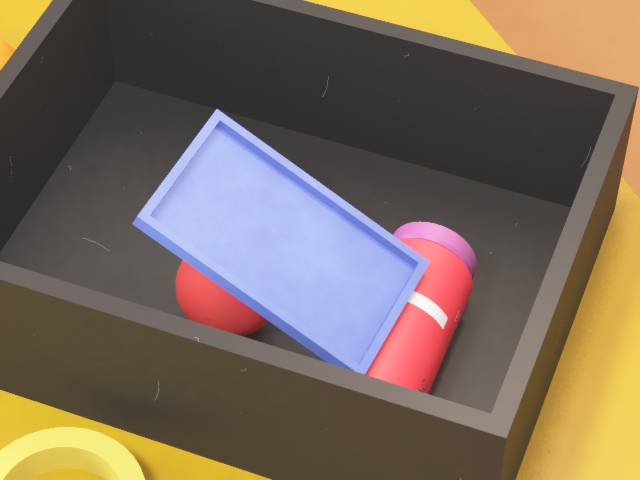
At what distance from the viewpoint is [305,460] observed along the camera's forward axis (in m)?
1.030

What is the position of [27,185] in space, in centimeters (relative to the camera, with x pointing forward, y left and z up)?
(119.2, 20.5, 3.8)

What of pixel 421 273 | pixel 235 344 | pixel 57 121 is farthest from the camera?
pixel 57 121

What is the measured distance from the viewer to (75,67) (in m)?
1.214

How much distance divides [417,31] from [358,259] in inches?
7.29

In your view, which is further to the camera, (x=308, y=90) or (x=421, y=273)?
(x=308, y=90)

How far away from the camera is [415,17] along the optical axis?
4.418 ft

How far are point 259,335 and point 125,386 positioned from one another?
0.395 feet

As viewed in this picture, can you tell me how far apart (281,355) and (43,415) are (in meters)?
0.201

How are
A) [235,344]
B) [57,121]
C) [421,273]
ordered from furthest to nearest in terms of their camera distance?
[57,121]
[421,273]
[235,344]

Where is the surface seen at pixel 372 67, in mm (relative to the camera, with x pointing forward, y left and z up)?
(1182, -36, 120)

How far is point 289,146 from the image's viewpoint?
1.248m

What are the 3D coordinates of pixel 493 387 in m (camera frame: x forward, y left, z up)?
(1.105, -0.113, -0.096)

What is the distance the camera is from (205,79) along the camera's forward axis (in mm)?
1254

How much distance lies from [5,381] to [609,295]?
0.409 metres

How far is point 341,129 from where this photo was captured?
1239 millimetres

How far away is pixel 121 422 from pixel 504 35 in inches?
59.57

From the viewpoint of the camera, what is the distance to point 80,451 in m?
1.050

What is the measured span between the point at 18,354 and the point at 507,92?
370 mm

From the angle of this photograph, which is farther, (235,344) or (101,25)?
(101,25)

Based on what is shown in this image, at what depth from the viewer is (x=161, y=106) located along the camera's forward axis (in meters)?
1.275

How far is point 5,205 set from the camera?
1.166 meters
